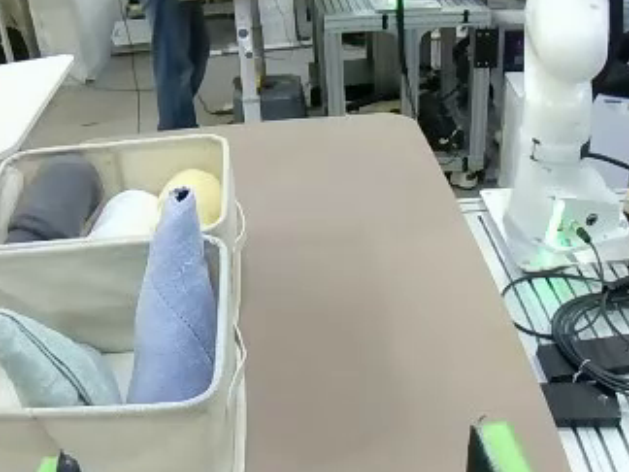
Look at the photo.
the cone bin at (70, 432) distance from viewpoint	47.1 centimeters.
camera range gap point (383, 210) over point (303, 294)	14.3 centimeters.
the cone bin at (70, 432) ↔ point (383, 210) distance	56.4 centimeters.
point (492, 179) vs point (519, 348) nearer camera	Point (519, 348).
